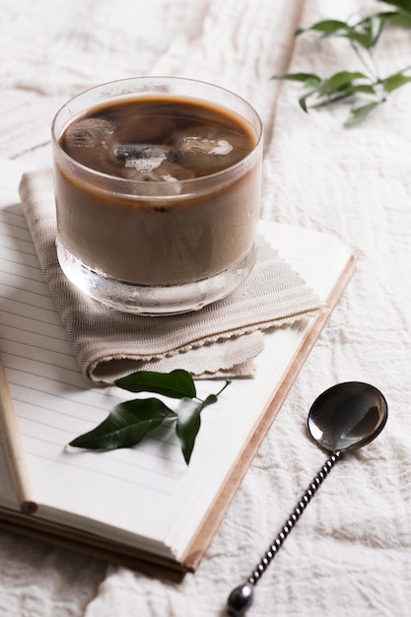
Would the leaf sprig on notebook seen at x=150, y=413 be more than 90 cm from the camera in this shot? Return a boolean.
False
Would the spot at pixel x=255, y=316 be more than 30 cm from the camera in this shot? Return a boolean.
True
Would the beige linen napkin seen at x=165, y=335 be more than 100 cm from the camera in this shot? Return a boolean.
False
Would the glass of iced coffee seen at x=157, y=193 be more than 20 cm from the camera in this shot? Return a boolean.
True
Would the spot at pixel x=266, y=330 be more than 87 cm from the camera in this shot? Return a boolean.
False
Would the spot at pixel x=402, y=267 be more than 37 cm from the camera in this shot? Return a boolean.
True
